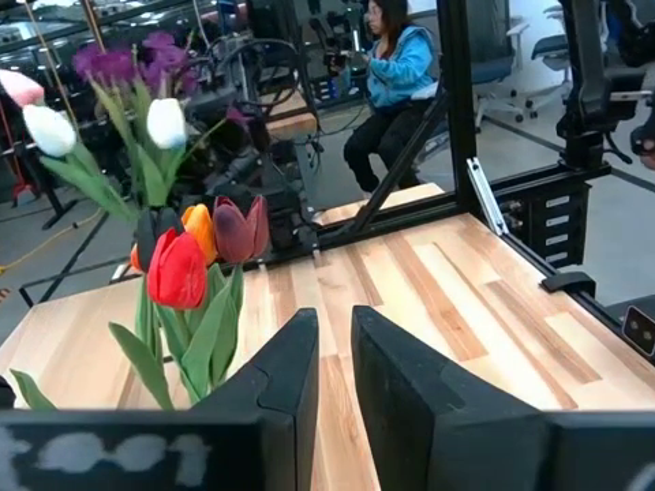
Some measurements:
[request] What's the distance to the point at 266,377 from the camera position? A rough figure will do.
[reply] 7 cm
[request] Let me know the depth of the point at 490,227. A rough figure will do.
[reply] 80 cm
[request] The point at 266,377 to the point at 594,287, how far? A rough figure will do.
[reply] 66 cm
[request] The point at 307,328 vs the point at 474,261, which is nearer the lens?
[reply] the point at 307,328
[request] Estimate the true distance between the point at 3,225 and the point at 239,278. A rough figure will do.
[reply] 510 cm
[request] The point at 490,227 is how far from the point at 307,328? A rough figure will do.
[reply] 77 cm
[request] what depth is the point at 594,287 at
A rough figure will do.
[reply] 62 cm
[request] Depth-wise, how much farther is the point at 3,225 than the point at 239,278? A rough figure will do.
[reply] 393 cm
